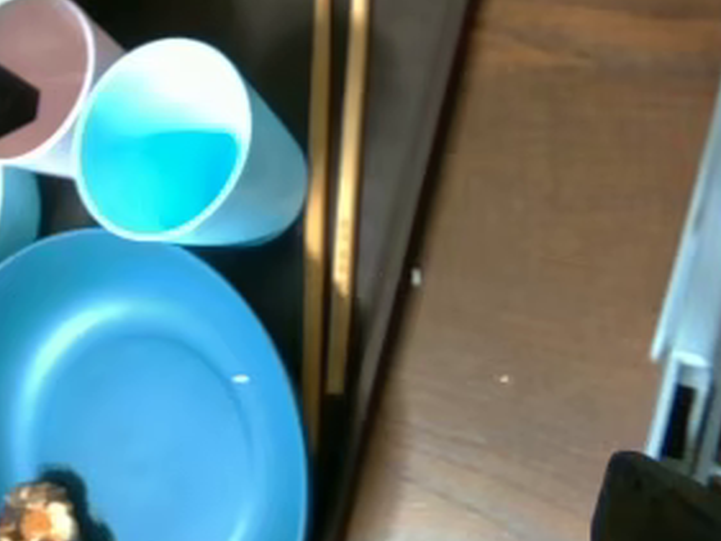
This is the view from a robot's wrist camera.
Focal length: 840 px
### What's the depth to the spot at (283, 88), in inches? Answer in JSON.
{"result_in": 15}

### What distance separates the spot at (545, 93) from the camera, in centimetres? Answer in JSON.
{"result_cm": 35}

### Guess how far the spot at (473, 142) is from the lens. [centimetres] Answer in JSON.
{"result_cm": 35}

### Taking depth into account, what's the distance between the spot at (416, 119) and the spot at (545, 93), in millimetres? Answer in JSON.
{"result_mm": 50}

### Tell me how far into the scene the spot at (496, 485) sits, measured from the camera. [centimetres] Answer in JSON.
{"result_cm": 33}

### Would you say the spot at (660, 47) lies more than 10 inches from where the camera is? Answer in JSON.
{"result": true}

